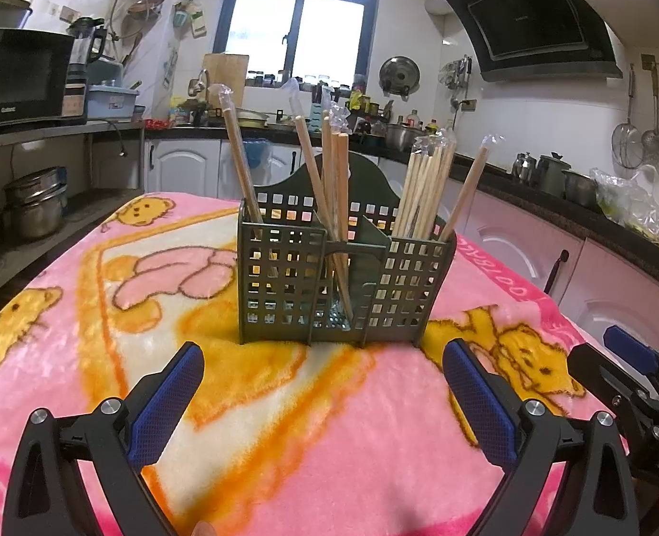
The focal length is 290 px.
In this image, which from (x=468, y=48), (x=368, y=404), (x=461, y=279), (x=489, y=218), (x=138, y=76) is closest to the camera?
(x=368, y=404)

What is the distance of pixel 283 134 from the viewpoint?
134.9cm

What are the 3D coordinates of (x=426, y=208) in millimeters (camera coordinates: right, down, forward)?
(93, -57, 267)

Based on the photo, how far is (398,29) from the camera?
1602 millimetres

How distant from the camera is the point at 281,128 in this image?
4.996 ft

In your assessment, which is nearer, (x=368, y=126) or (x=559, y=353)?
(x=559, y=353)

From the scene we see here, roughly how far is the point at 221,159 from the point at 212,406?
4.635ft

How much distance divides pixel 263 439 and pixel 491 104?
1806 millimetres

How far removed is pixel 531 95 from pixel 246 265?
60.75 inches

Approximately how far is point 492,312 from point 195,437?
338 mm

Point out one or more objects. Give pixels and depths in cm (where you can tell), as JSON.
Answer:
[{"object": "dark green slotted utensil holder", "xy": [343, 283], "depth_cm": 24.6}, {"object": "desk", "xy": [25, 376]}]

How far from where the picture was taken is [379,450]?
16.4 cm

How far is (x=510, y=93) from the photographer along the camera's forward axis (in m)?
1.126

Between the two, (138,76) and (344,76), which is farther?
(344,76)

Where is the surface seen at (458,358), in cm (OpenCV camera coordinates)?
(4.8, 3.3, 9.8)

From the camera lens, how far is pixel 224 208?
59.7 centimetres

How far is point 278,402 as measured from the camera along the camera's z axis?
0.191 metres

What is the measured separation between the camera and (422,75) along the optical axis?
1.749 metres
